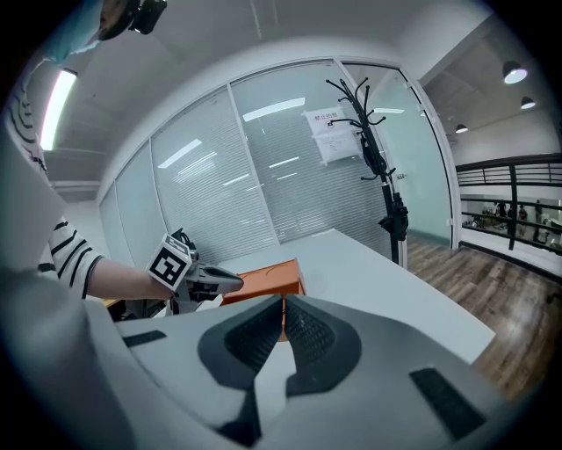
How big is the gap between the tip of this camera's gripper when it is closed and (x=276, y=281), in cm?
28.5

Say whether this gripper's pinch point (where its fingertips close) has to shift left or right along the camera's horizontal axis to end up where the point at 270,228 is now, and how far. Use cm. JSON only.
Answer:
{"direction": "left", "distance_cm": 8.6}

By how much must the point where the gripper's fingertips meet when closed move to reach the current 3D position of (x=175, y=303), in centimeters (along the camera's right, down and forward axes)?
(-22.8, 11.4, 11.3)

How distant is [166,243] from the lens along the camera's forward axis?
0.187m

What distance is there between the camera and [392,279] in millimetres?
285

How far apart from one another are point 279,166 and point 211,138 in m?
0.695

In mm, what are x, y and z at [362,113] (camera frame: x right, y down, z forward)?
(491, -702, 597)

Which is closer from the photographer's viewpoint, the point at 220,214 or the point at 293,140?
the point at 293,140

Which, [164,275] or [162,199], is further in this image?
[162,199]

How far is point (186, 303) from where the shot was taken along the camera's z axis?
221 mm

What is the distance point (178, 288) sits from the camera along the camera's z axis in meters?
0.198

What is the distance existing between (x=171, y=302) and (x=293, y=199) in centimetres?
93.9

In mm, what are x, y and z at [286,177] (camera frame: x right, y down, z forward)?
(32, -383, 989)

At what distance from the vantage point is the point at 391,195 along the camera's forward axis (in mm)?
669

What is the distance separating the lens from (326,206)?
3.266 ft

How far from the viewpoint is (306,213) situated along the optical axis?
101.9cm

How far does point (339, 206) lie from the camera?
38.83 inches

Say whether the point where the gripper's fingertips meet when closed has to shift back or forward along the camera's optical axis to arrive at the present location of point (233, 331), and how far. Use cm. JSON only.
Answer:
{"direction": "back", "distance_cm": 5.4}

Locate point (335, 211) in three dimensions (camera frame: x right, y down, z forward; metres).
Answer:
(0.417, -0.126, 0.995)

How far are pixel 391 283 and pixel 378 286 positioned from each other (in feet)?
0.111

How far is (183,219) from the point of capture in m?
1.111

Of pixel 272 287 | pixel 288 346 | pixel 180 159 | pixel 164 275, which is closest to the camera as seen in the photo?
pixel 164 275

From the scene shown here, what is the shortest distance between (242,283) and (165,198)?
1452mm

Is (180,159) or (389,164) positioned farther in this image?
(180,159)

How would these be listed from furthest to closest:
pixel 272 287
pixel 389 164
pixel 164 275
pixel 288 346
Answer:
1. pixel 389 164
2. pixel 272 287
3. pixel 288 346
4. pixel 164 275

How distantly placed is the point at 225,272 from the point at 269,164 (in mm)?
911

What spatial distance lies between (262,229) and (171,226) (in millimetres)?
985
